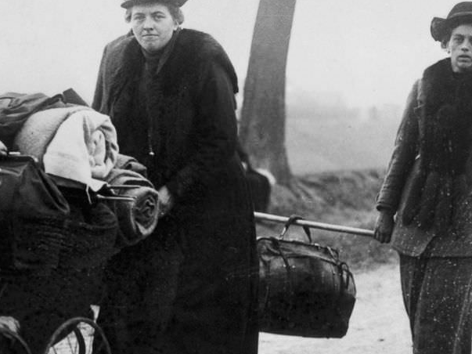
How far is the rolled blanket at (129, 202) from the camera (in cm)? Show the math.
Endpoints: (121, 169), (134, 245)
Actual size ~ 34.7 cm
Size in pixels = sqrt((134 - 121)**2 + (245 - 169)**2) = 77 px
Focal length ~ 980 px
Depth = focal length * actual size / size in pixels = 980 * 34.7 / 77 = 441.6 cm
